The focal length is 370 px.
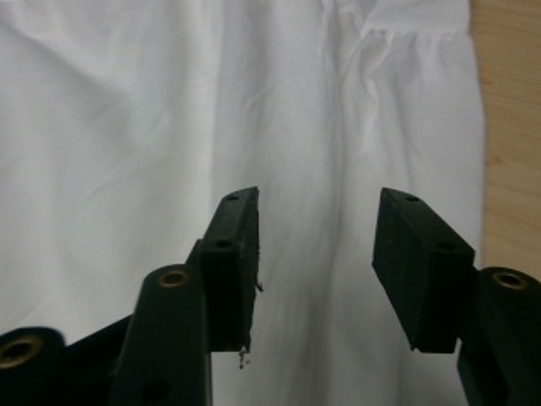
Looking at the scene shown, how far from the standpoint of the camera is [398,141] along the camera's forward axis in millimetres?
198

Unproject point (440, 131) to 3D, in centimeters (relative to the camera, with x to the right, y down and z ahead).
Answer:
(9.4, -4.0, 19.9)

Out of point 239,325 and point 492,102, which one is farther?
point 492,102

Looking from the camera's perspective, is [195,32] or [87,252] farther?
[195,32]

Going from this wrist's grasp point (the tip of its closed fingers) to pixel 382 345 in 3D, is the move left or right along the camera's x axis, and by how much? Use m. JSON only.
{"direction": "right", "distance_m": 0.031}

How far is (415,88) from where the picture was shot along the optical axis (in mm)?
222

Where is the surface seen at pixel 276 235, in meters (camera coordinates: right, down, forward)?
(0.003, 0.016, 0.174)

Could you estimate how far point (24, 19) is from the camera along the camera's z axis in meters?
0.31

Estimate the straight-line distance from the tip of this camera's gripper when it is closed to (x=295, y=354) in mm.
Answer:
65

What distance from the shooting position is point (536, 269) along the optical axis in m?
0.15

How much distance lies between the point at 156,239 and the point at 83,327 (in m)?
0.05

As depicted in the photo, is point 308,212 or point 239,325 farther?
point 308,212

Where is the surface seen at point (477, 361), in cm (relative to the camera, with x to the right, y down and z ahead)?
(3.8, 2.9, 6.6)

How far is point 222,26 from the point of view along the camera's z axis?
0.29 m

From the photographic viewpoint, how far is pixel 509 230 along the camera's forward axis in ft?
0.52

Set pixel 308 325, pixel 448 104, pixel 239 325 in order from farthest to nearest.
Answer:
pixel 448 104
pixel 308 325
pixel 239 325

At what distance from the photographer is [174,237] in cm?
18.1

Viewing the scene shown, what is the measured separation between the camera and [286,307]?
0.16 metres

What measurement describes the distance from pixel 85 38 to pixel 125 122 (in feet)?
0.37

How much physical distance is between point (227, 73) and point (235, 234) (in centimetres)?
19.4

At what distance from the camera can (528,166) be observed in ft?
0.58

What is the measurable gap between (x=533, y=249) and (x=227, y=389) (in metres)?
0.14

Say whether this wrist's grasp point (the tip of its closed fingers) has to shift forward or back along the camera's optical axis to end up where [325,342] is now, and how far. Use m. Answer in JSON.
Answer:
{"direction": "forward", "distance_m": 0.036}

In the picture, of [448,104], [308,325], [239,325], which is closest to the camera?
[239,325]

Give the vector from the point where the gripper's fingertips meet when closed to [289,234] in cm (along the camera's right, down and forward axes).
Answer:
(-0.3, 0.8, 6.1)

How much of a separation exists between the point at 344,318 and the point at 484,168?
105mm

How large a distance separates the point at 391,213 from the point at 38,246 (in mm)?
177
